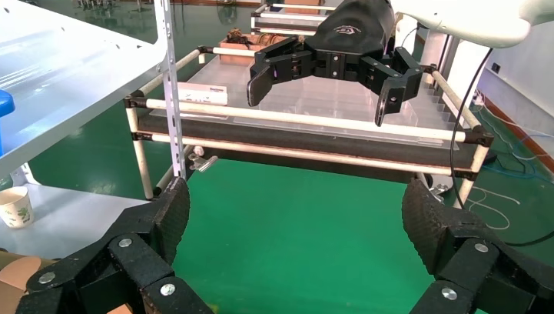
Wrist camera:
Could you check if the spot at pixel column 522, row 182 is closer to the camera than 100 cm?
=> no
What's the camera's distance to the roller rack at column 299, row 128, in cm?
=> 113.6 cm
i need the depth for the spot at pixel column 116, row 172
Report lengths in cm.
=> 215.5 cm
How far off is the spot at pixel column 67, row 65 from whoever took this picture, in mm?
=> 591 mm
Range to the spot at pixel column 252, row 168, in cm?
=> 87.3 cm
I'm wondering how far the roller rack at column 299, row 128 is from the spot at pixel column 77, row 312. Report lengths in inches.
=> 41.8 in
